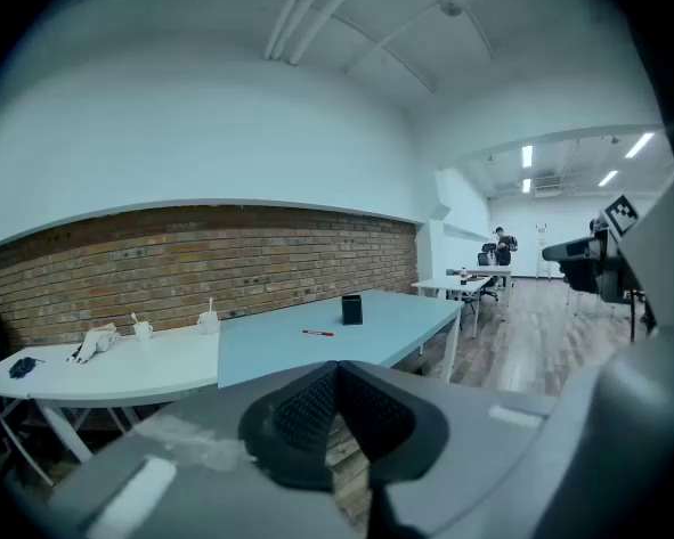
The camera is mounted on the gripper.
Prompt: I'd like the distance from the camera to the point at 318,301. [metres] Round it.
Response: 1.18 metres

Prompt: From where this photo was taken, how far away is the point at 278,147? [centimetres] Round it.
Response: 88 centimetres

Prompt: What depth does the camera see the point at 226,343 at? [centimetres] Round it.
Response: 58 centimetres

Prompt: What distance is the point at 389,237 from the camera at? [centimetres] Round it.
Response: 165 centimetres

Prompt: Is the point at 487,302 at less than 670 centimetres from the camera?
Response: Yes

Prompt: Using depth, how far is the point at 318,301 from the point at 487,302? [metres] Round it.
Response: 3.42 metres

